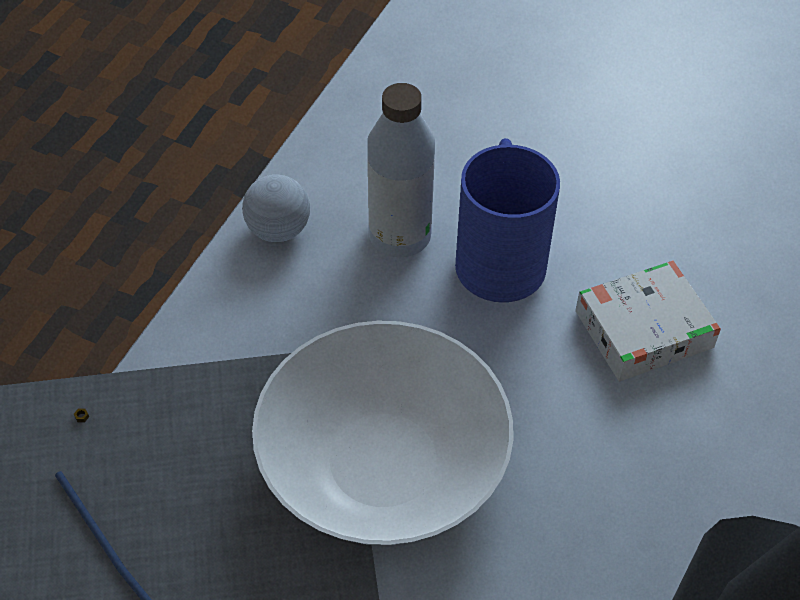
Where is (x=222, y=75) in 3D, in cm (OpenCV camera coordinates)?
(-35.6, -45.1, 257.1)

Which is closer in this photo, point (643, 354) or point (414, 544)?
point (414, 544)

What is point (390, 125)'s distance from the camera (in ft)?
3.21

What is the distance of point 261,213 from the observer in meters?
1.05

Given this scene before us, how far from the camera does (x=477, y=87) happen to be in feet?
3.96

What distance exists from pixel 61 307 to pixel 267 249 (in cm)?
122.7

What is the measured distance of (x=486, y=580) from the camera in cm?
90.4

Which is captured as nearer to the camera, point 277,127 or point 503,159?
point 503,159

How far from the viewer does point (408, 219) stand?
3.422 feet

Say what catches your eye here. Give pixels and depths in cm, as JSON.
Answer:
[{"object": "mug", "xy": [500, 240], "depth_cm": 99.1}, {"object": "ball", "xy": [276, 208], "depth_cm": 104.7}]

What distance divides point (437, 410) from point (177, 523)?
211 mm

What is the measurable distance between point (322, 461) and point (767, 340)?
1.224ft

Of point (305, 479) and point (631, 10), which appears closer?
point (305, 479)

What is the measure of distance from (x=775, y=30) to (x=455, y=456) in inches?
23.18

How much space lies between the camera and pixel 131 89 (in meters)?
2.54

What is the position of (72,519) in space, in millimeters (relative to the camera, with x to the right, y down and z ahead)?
(-237, 159, 928)

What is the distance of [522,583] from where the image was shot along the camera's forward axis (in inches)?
35.53

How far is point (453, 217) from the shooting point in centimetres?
110.8
